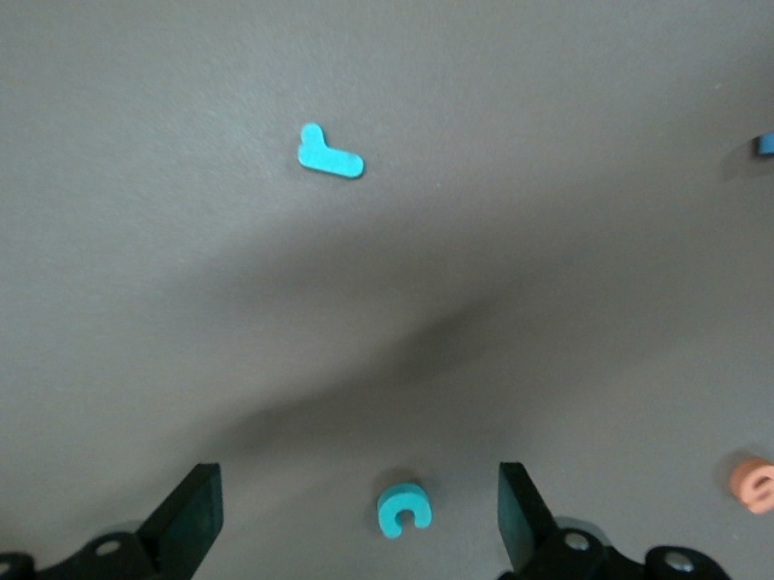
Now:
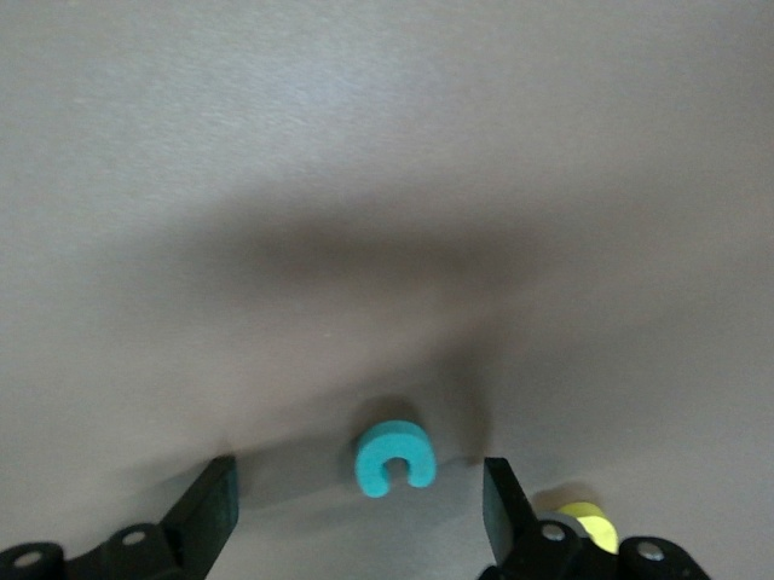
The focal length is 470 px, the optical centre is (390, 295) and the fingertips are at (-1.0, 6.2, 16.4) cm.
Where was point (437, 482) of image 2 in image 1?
[435, 523]
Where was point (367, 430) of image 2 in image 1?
[383, 492]
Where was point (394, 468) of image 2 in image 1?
[404, 517]
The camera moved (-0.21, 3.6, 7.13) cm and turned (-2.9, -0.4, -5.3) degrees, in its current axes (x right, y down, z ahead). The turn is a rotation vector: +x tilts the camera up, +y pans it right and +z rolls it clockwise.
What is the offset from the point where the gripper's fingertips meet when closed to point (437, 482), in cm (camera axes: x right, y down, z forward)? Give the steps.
Match in image 1: (435, 523)
Lens distortion: small
Without the rotation = (435, 523) rotated by (2.9, 0.4, 5.3) degrees = (418, 498)
Parallax in x = 418 − 437 = -19 px
Pixels from centre = 418 − 390 = 28 px
Depth = (focal length × move right − pixels from centre × move ahead) ÷ parallax = (470 × (-0.21) − 28 × 7.13) ÷ (-19) = (-98.7 − 199.64) ÷ (-19) = -298.34 ÷ (-19) = 15.7 cm
Right of the camera = (x − centre x) × depth ÷ focal length = (437 − 390) × 15.7 ÷ 470 = 1.6 cm
Down from the camera = (y − centre y) × depth ÷ focal length = (482 − 295) × 15.7 ÷ 470 = 6.2 cm
From the fingertips = (right, down, depth) − fingertips = (1.6, 6.2, 15.7) − (-1.0, 6.2, 16.4) = (2.6, 0.0, -0.7) cm
If I closed now, would that point be between the fingertips? maybe
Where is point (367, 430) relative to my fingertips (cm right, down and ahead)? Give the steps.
Match in image 1: (383, 492)
Lens distortion: small
Without the rotation = (383, 492) rotated by (2.9, 0.4, 5.3) degrees = (370, 463)
Parallax in y = 463 − 430 = 33 px
Pixels from centre = 463 − 295 = 168 px
Depth = (focal length × move down − pixels from centre × move ahead) ÷ parallax = (470 × 3.6 − 168 × 7.13) ÷ 33 = (1692 − 1197.84) ÷ 33 = 494.16 ÷ 33 = 15.0 cm
Right of the camera = (x − centre x) × depth ÷ focal length = (367 − 390) × 15.0 ÷ 470 = -0.7 cm
Down from the camera = (y − centre y) × depth ÷ focal length = (430 − 295) × 15.0 ÷ 470 = 4.3 cm
From the fingertips = (right, down, depth) − fingertips = (-0.7, 4.3, 15.0) − (-1.0, 6.2, 16.4) = (0.3, -1.9, -1.4) cm
If I closed now, would that point be between the fingertips? no
